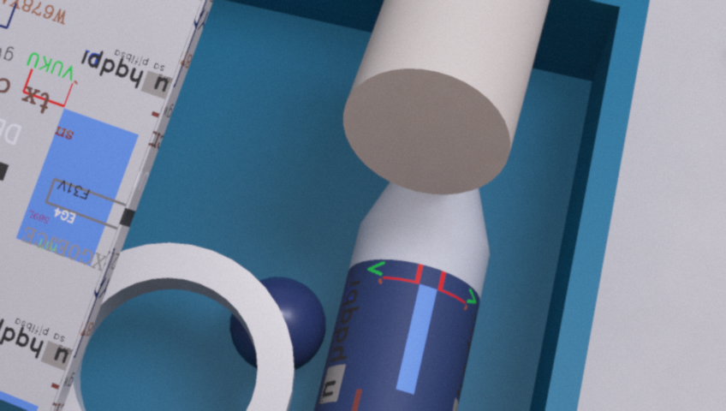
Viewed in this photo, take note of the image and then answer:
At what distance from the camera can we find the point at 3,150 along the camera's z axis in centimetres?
65.5

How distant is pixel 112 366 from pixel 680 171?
28.7cm

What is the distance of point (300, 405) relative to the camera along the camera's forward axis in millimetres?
716

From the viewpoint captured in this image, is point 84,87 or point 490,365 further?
point 490,365

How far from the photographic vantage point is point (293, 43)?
79.0 cm

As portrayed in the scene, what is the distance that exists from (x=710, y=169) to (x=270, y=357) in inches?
9.90

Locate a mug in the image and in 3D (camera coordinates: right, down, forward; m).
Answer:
(443, 91), at (0.031, -0.044, 0.609)

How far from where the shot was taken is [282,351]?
659 mm

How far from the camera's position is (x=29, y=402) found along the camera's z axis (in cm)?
64.0

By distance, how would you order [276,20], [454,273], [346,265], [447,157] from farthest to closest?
1. [276,20]
2. [346,265]
3. [454,273]
4. [447,157]

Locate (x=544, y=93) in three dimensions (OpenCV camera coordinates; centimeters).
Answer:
(9.0, -5.5, 78.5)

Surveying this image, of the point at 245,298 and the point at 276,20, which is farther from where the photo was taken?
the point at 276,20

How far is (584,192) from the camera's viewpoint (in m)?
0.692

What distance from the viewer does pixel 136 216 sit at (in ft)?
2.457

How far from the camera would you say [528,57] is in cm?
64.5

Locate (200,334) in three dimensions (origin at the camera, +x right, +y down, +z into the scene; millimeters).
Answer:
(-74, 59, 727)

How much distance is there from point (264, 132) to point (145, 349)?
0.122 m

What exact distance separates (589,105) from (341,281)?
0.489 ft
